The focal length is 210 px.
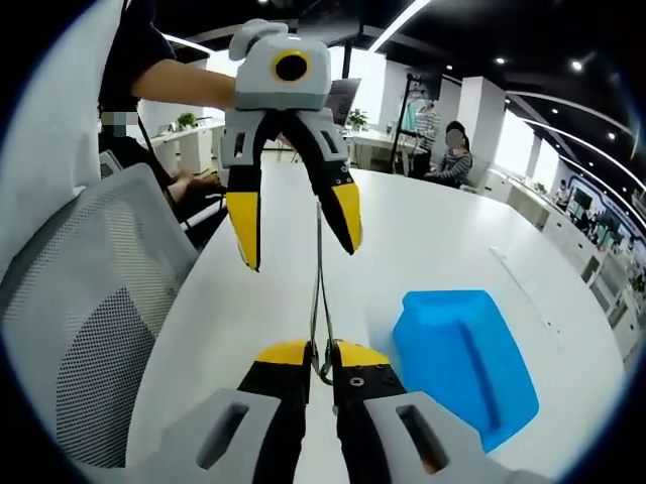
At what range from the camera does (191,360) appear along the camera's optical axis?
15.0cm

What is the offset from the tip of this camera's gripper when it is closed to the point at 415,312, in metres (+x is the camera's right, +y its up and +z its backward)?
(0.074, 0.005, -0.040)

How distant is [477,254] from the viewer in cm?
35.4

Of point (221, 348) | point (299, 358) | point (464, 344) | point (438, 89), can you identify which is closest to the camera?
point (299, 358)

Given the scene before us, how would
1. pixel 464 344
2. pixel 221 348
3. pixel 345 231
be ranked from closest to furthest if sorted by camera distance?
pixel 345 231 < pixel 221 348 < pixel 464 344

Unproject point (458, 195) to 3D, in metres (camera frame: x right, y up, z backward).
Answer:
(0.519, 0.198, -0.689)

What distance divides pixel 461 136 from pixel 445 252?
74.75 inches

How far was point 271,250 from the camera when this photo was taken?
299mm

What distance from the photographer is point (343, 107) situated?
2.343 feet

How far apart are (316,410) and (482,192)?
3.89m

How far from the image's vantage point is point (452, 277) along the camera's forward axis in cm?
28.9

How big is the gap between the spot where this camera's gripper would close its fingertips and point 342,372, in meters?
0.05

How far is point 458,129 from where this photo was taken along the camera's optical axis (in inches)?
58.86

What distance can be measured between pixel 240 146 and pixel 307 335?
176 millimetres

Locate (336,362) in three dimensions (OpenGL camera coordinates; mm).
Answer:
(6, -53, -88)

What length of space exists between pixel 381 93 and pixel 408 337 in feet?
15.08

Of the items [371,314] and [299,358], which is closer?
[299,358]

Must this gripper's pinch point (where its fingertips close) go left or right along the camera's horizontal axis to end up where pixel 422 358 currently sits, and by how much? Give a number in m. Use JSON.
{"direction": "right", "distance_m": 0.074}

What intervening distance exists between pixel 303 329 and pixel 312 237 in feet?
0.54

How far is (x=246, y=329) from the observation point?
192 millimetres

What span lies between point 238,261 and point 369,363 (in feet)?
0.77

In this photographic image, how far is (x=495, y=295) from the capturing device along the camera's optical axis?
25.9cm

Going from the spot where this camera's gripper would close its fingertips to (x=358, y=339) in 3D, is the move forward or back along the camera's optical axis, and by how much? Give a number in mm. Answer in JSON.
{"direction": "forward", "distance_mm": 73}

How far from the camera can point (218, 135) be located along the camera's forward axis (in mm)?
3151

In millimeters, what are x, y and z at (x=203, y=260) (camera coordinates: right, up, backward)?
(-167, -20, -262)

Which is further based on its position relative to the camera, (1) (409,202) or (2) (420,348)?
(1) (409,202)
